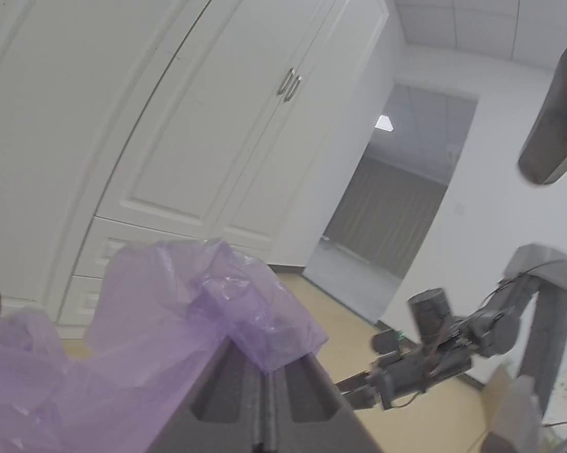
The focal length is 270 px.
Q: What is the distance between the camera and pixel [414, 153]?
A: about 528.4 cm
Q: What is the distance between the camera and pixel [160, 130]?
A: about 59.5 cm
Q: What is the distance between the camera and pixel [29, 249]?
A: about 47.7 cm
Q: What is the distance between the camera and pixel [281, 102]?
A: about 84.9 cm
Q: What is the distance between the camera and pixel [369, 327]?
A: about 234.5 cm
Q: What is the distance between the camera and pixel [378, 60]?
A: about 221.4 cm
